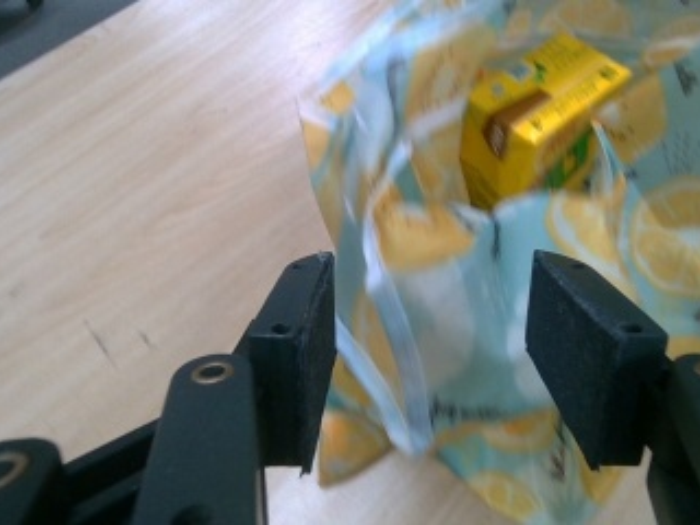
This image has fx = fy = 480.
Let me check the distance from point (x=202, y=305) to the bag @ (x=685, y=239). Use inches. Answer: Approximately 10.1 inches
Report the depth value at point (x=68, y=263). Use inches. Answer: Approximately 12.5 inches
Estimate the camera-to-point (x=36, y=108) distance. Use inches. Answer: Approximately 15.8 inches
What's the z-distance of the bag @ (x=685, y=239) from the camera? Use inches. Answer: Approximately 7.9 inches
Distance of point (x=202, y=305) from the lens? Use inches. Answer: Approximately 11.4 inches
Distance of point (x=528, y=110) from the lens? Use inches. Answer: Approximately 7.5 inches
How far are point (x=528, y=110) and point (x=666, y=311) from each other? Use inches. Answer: Approximately 4.3 inches
